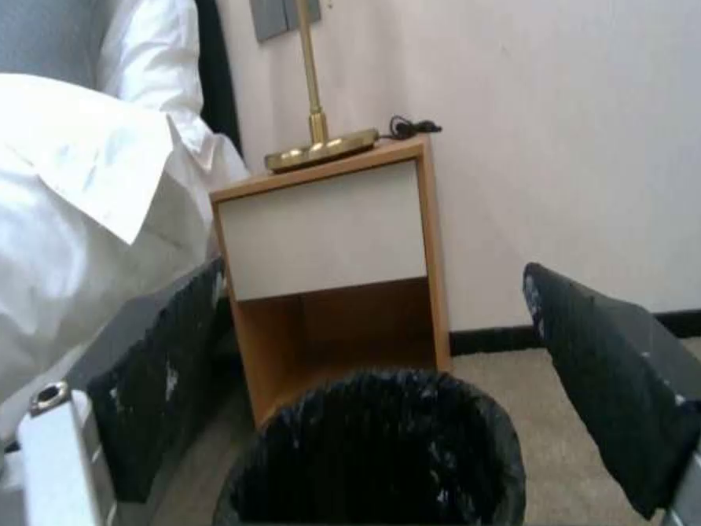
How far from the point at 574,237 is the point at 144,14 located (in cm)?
99.7

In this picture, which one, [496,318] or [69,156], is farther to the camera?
[496,318]

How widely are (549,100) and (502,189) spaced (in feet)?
0.536

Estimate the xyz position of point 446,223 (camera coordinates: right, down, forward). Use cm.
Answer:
(22.9, -7.1, 91.7)

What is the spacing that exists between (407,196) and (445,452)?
310 mm

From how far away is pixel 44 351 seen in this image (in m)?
0.407

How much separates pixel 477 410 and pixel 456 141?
1.996ft

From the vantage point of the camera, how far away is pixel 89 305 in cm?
45.7

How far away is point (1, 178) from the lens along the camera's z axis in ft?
1.345

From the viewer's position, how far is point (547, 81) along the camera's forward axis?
31.74 inches

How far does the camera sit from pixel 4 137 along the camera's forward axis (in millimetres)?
442

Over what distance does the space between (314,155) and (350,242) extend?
127 millimetres

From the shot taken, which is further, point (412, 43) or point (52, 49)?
point (412, 43)

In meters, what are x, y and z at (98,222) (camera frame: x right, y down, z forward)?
(-0.288, -0.035, 0.431)

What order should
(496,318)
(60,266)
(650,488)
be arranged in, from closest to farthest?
(650,488)
(60,266)
(496,318)

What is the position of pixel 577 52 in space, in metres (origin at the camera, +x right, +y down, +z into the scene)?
(0.460, -0.321, 0.782)

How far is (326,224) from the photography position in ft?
2.123

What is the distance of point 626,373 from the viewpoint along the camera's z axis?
92mm

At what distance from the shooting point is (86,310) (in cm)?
45.2

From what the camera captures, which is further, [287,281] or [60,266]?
[287,281]

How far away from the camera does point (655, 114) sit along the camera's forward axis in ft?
2.529

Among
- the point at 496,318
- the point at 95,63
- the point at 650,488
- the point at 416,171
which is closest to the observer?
the point at 650,488

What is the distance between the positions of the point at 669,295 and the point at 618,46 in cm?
41.6
